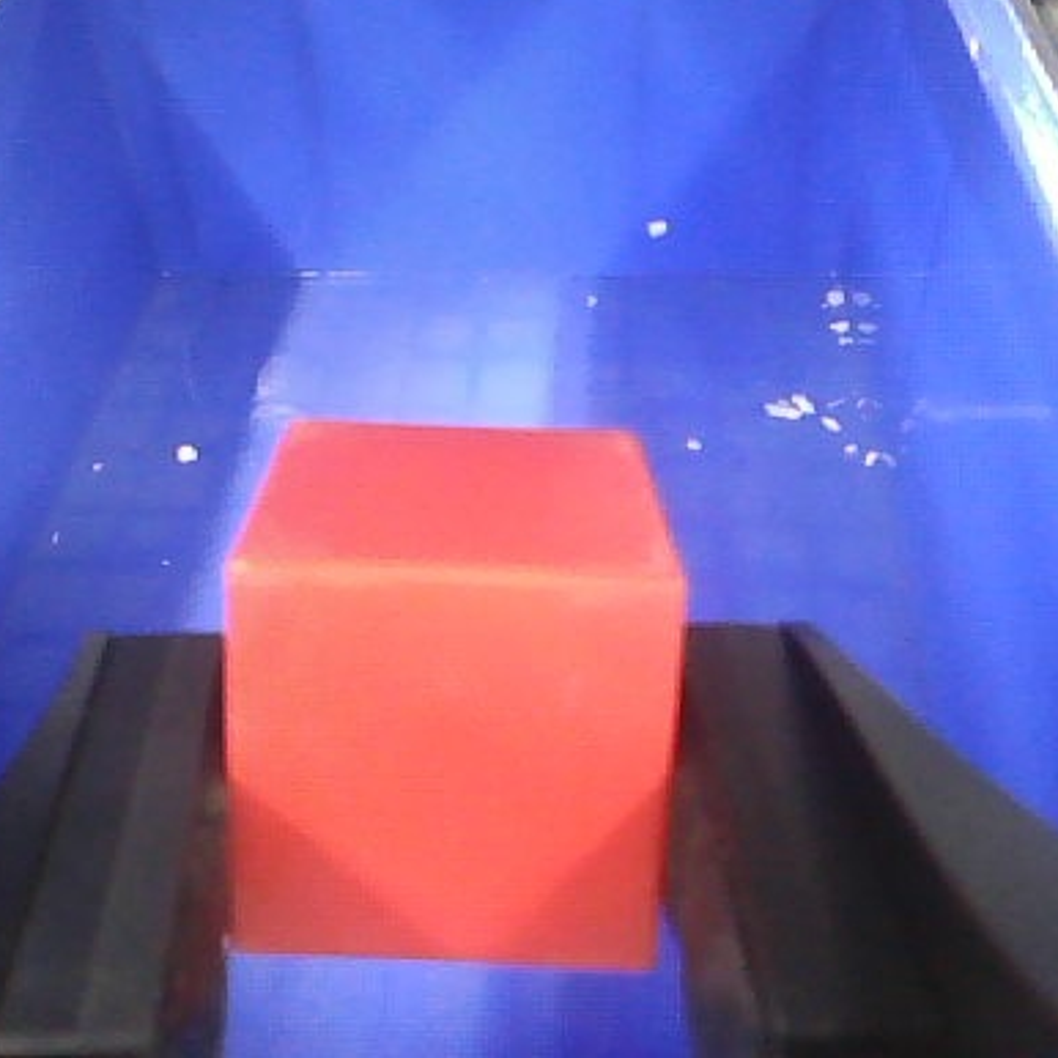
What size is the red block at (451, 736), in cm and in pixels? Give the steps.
Real span: about 4.6 cm
Endpoints: (444, 959), (461, 427)
Span in pixels = sqrt((461 - 444)^2 + (959 - 427)^2) = 532 px
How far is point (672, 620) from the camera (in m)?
0.103
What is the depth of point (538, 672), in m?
0.104
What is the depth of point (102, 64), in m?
0.555
